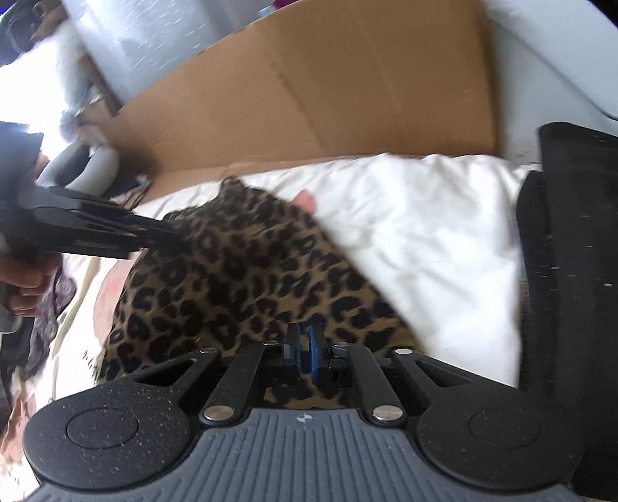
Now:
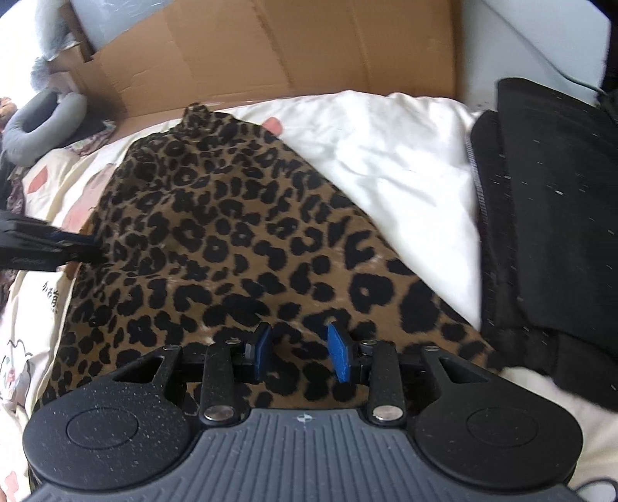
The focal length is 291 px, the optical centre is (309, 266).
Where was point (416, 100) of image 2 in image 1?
[455, 162]
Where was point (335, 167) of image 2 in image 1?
[372, 259]
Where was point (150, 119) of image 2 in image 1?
[183, 179]
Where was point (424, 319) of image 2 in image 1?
hidden
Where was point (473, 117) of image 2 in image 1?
[518, 180]
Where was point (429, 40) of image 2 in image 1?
[464, 90]
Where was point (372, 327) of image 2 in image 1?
hidden
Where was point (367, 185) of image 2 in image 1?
[407, 283]
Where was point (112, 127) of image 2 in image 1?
[147, 182]
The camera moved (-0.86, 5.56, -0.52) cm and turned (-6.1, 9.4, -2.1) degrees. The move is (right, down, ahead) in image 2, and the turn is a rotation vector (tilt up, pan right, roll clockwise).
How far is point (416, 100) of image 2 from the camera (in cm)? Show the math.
In image 1: (455, 162)
Lens distortion: too large to triangulate
Estimated depth ≈ 26.3 cm
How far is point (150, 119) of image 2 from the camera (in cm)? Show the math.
In image 1: (183, 179)
Lens distortion: too large to triangulate
Estimated depth ≈ 50.5 cm
